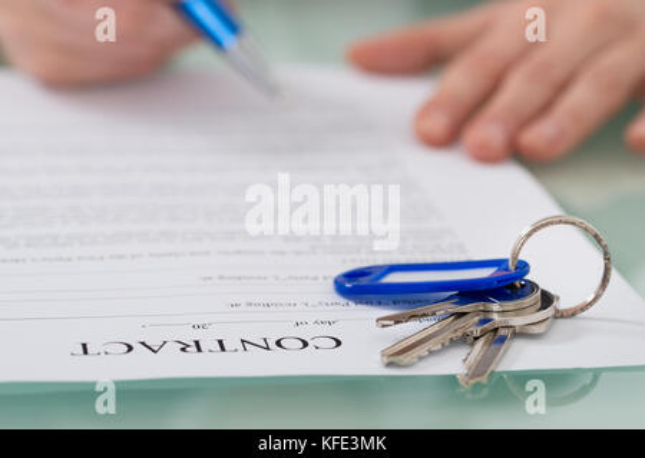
> how big is the blue key fob @ (x=429, y=278) lengthwise
In mm, please.
56 mm
> Hey, how wide's the metal ring @ (x=584, y=228) in mm?
26 mm
> Find the depth of the metal key @ (x=463, y=329). In mm, please.
356 mm
> Could you tell me how far apart the blue key fob @ (x=429, y=278) and the set of keys @ (x=469, y=302) really are in mm?
25 mm
> Give me the range from the camera to the set of keys @ (x=469, y=302). In mm, please.
366 mm
